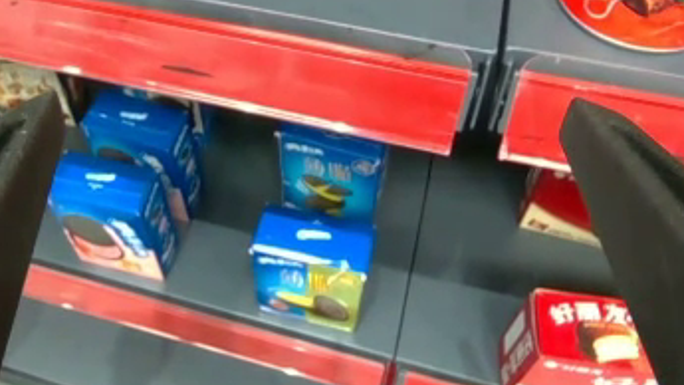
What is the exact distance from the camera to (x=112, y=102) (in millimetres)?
605

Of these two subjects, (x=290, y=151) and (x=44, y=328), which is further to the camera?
(x=44, y=328)

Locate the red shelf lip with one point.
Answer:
[234, 38]

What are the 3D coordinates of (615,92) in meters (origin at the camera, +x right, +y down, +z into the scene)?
(0.111, -0.042, 0.277)

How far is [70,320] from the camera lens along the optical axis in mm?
1045

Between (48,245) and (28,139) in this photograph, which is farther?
(48,245)

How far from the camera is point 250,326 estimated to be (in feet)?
2.10

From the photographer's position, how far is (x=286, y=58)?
281 mm

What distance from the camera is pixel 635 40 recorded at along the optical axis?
0.28 meters

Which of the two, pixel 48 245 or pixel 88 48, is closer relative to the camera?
pixel 88 48

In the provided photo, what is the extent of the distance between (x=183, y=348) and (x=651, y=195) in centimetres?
101.0

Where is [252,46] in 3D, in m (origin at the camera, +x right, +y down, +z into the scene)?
(-0.039, -0.064, 0.280)

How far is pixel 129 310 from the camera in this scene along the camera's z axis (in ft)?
2.16

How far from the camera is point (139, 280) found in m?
0.64

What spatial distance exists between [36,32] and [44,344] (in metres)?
0.86

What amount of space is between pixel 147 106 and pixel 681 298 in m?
0.57

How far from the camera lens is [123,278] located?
64.2 centimetres

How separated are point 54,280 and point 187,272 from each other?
14.0cm
